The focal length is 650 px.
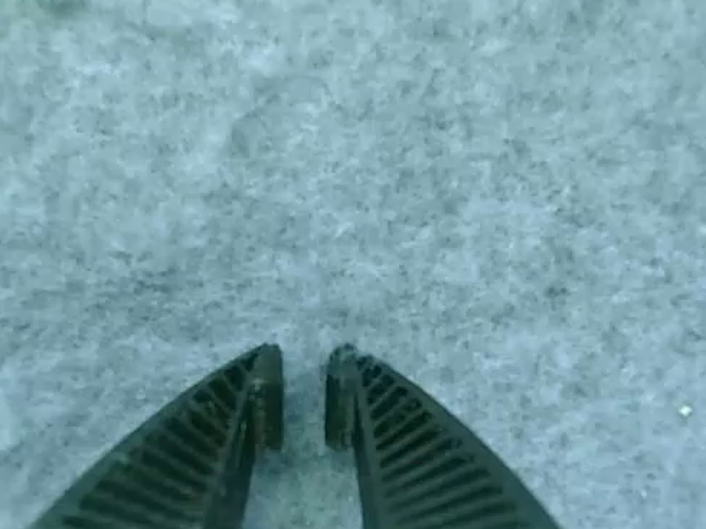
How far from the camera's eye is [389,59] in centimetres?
12.3

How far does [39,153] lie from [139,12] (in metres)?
0.03

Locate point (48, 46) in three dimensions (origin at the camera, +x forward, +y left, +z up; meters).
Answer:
(0.117, 0.056, 0.040)

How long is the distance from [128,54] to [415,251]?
0.213 feet

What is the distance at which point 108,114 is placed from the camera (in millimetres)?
118

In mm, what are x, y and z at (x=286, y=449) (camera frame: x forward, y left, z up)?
(121, 12, -34)

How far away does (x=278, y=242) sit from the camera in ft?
0.40

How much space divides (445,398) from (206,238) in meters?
0.05

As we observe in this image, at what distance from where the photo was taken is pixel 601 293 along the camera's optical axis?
12.7 centimetres

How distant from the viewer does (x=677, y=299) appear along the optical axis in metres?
0.13

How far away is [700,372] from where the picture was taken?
0.13m

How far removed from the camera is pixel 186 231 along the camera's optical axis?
11.9 centimetres

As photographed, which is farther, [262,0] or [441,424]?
[262,0]

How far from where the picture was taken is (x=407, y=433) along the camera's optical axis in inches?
3.96

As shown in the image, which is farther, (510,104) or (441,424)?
(510,104)

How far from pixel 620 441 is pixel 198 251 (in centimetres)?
8.7

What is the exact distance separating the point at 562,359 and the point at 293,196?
60 mm

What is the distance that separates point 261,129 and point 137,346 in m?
0.05

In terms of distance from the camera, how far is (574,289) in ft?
0.41

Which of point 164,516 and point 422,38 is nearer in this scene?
point 164,516

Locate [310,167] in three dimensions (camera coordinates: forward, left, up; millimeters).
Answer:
(121, 8, 18)
